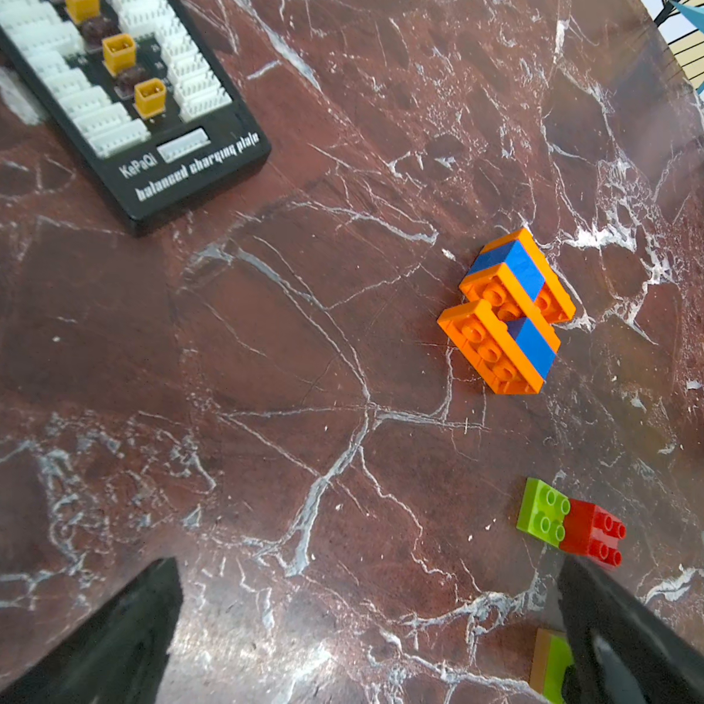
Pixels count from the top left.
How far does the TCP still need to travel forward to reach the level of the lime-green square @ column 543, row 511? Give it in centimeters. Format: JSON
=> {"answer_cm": 11.9}
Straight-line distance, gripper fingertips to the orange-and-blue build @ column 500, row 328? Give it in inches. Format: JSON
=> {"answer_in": 6.1}
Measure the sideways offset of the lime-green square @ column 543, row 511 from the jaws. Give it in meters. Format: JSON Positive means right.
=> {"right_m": 0.113}
